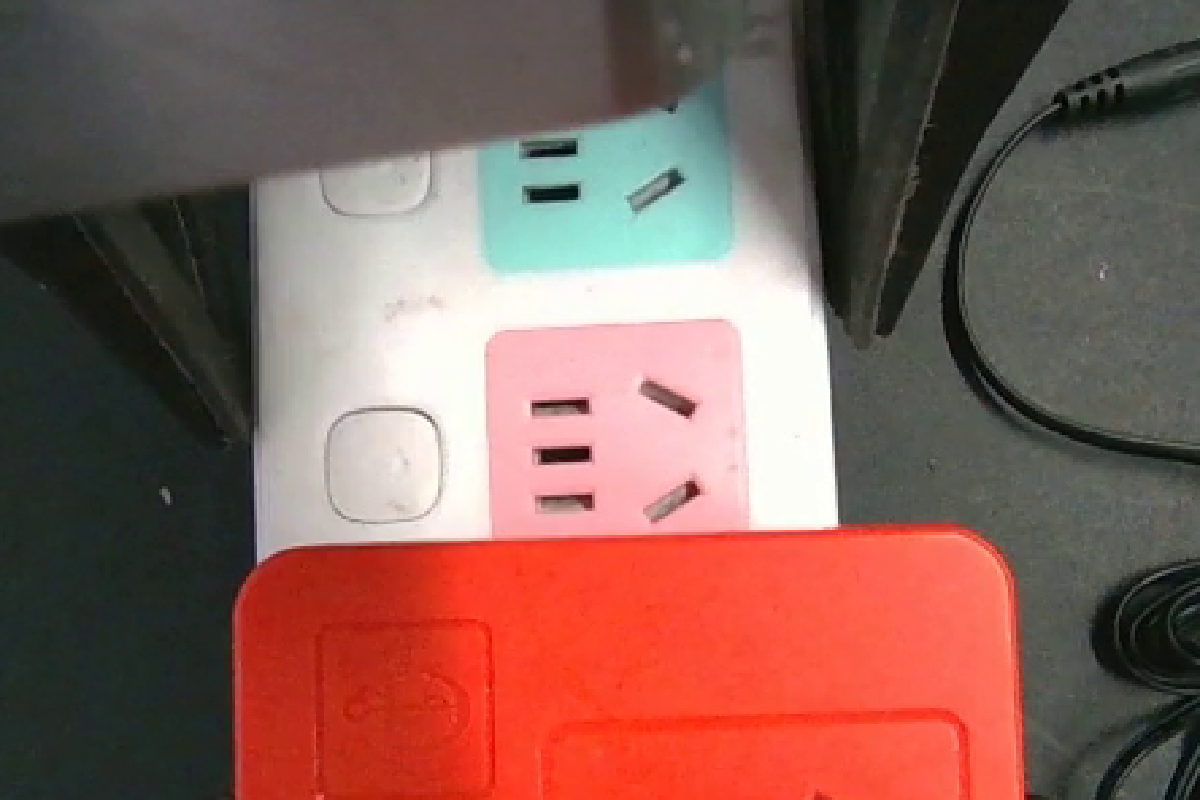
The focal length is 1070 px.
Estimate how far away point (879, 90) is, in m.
0.11
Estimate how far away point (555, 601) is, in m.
0.08
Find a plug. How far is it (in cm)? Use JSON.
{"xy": [1179, 71], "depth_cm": 16.7}
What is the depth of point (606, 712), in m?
0.08
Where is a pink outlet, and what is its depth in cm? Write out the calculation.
Pixel: (614, 420)
Edges: (489, 435), (743, 425)
Size in pixels = √((743 − 489)² + (435 − 425)²) = 254 px
True size ≈ 3.3 cm
Distance from the camera = focal length × true size / size in pixels = 1070 × 3.3 / 254 = 13.9 cm
